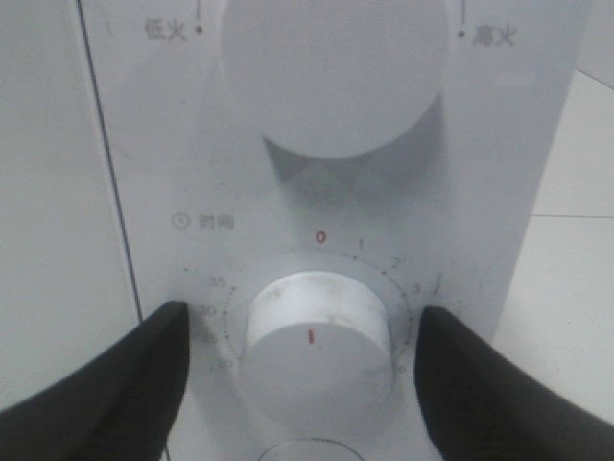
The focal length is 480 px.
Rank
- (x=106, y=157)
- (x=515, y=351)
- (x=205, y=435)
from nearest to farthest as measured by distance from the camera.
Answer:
(x=106, y=157) → (x=205, y=435) → (x=515, y=351)

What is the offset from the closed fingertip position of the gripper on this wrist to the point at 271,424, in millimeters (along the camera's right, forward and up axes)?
(-11, 20, -31)

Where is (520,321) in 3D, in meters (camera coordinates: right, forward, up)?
(0.124, 0.281, -0.064)

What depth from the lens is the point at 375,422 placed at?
0.459 feet

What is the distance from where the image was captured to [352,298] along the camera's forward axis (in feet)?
0.359

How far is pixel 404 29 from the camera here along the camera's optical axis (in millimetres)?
74

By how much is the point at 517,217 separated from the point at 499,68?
34 mm

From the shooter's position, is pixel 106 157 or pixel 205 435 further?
pixel 205 435

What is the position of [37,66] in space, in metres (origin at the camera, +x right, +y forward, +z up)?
(-0.051, 0.091, 0.027)

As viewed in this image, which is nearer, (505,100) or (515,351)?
(505,100)

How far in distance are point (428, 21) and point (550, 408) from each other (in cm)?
6.4

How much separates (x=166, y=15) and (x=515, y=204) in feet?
0.264

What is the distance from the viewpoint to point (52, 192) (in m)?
0.105

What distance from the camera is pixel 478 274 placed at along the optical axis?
11.5 centimetres

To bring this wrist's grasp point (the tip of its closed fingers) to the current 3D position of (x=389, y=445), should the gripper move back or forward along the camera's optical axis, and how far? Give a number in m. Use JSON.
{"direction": "forward", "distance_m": 0.026}

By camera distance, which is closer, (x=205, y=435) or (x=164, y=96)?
(x=164, y=96)

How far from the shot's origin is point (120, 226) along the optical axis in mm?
109

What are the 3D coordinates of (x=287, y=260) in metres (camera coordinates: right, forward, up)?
(-0.005, 0.112, -0.011)

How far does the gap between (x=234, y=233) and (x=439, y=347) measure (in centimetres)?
5.2

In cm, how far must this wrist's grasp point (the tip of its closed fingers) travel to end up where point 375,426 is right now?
4.3

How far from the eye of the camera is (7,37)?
0.290ft

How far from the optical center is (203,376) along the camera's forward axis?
130 mm

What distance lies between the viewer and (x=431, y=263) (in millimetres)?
113

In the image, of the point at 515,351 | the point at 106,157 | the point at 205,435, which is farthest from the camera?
the point at 515,351

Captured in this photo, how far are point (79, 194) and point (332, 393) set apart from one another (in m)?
0.073

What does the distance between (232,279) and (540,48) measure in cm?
8.1

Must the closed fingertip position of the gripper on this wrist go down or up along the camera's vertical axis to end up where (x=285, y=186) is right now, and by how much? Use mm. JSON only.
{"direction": "up", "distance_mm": 37}
